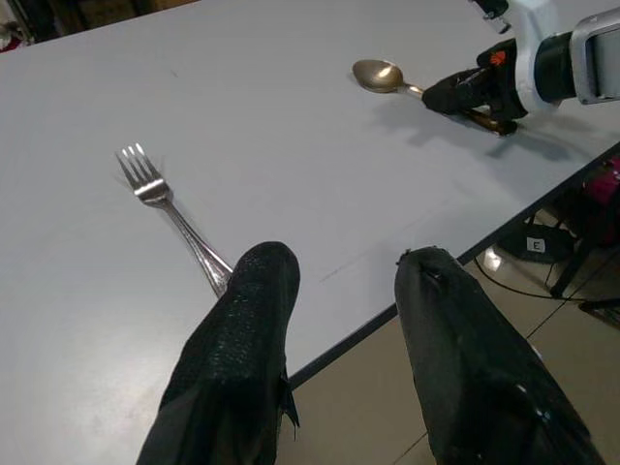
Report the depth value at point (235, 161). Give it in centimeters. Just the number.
33.9
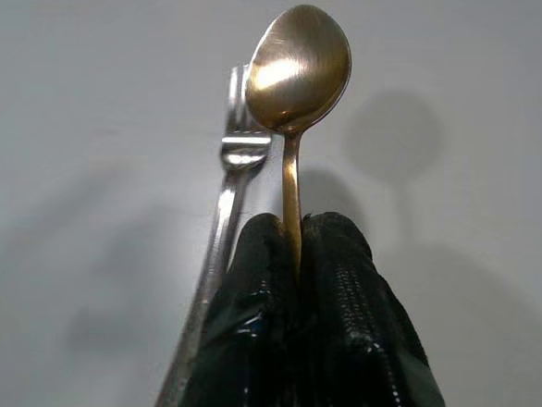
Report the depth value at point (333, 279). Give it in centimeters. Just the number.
6.8
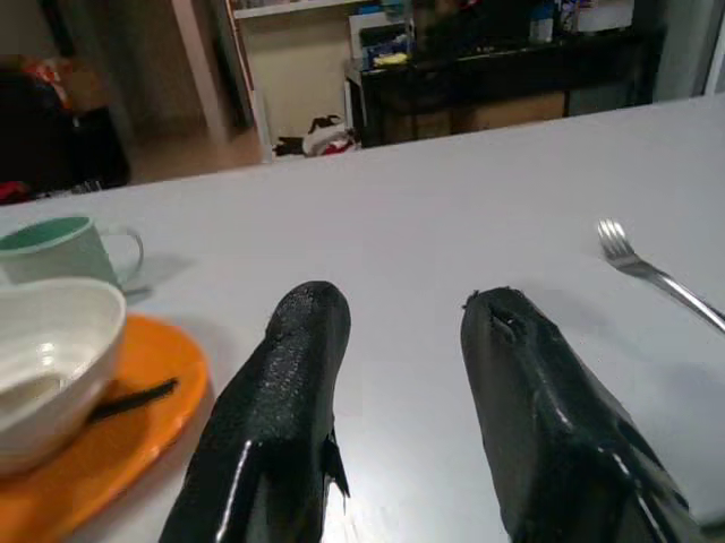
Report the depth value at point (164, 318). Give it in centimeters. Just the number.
38.0
